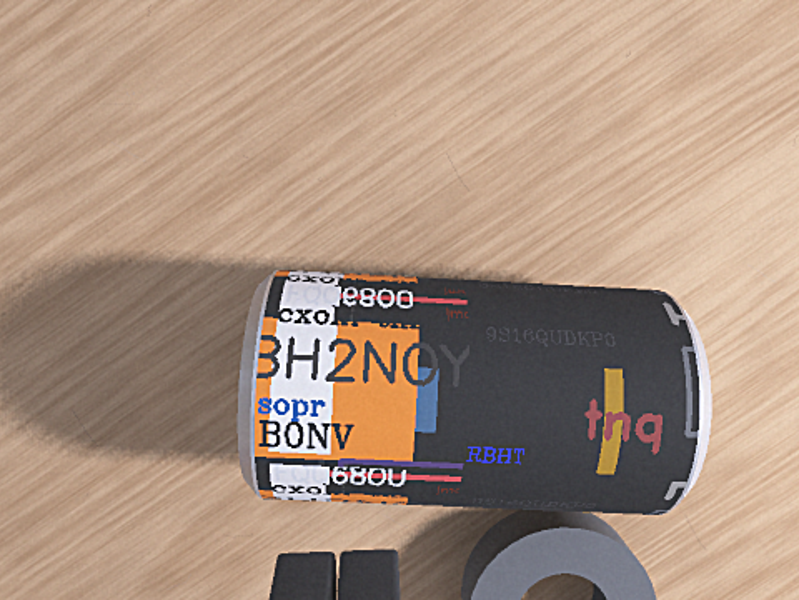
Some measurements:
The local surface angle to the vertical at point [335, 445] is 76 deg.
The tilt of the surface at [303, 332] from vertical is 53 deg.
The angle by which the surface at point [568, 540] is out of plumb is 90 deg.
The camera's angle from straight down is 7 deg.
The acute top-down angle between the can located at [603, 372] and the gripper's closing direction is 5 deg.
